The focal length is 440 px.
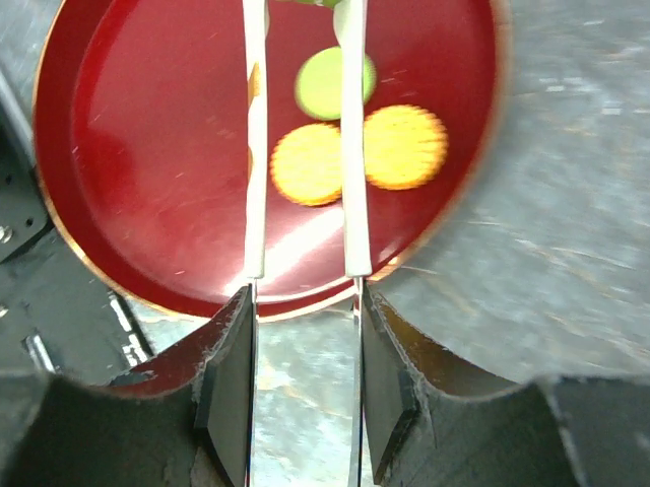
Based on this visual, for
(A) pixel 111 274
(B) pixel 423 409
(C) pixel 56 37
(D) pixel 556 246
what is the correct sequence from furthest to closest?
(C) pixel 56 37
(A) pixel 111 274
(D) pixel 556 246
(B) pixel 423 409

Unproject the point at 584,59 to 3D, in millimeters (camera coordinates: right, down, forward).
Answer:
(145, -103, 248)

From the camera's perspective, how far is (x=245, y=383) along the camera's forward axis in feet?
0.350

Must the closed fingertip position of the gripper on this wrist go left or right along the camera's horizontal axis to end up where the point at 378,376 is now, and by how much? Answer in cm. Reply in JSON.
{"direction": "right", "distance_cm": 1.7}

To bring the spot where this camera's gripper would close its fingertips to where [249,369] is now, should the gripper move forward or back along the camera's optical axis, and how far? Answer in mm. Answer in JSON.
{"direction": "back", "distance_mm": 35}

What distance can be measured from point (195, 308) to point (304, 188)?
9.5cm

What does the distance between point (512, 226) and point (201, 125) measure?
20.3 centimetres

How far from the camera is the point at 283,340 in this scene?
0.855 ft

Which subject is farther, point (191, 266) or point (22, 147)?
point (22, 147)

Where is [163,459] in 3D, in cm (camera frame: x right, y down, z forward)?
(-2.1, 2.8, 5.7)

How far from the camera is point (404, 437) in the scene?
7.2 cm

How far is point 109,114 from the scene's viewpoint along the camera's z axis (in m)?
0.307

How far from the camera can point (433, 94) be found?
0.258 metres

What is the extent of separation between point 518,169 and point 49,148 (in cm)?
30.1

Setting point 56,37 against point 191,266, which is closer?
point 191,266

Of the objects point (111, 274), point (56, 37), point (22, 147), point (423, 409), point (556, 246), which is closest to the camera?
point (423, 409)

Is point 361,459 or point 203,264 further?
point 203,264

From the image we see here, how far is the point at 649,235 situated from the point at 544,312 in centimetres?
6.6

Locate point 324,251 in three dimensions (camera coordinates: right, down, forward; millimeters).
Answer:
(0, 4, 259)

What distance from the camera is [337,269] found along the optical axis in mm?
255

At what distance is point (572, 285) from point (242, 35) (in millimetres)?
255

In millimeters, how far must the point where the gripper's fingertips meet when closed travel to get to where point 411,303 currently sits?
114

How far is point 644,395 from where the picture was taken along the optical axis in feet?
0.112

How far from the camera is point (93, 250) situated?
0.275 meters

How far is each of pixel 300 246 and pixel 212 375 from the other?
0.617 feet

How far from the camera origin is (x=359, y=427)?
0.245m

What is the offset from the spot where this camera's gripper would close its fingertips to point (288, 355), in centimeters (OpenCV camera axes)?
(-1.6, 4.9, 10.9)
